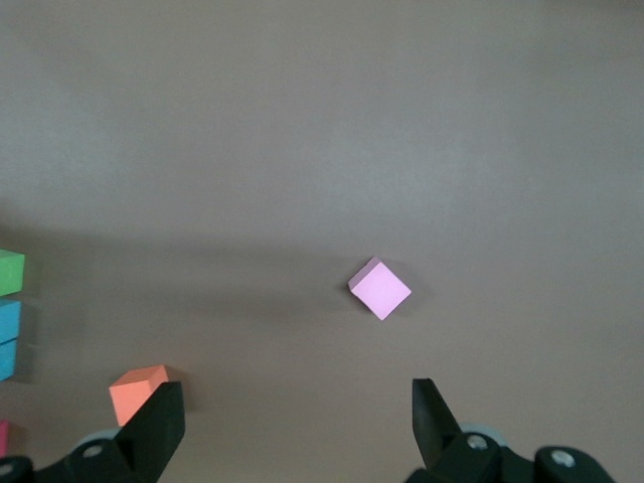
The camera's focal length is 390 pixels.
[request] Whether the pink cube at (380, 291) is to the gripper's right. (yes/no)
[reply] Yes.
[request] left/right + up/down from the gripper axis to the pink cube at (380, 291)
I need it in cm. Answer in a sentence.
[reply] The sideways and vertical offset from the gripper's axis to the pink cube at (380, 291) is 9.4 cm to the right and 5.2 cm down.
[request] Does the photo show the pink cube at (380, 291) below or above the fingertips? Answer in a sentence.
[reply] In the photo, the pink cube at (380, 291) is above the fingertips.
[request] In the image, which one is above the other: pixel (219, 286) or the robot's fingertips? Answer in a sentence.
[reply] Pixel (219, 286) appears above the robot's fingertips in the image.
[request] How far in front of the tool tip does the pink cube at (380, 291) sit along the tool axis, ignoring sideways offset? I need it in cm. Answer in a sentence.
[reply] The approach-axis offset between the TCP and the pink cube at (380, 291) is 37.6 cm.
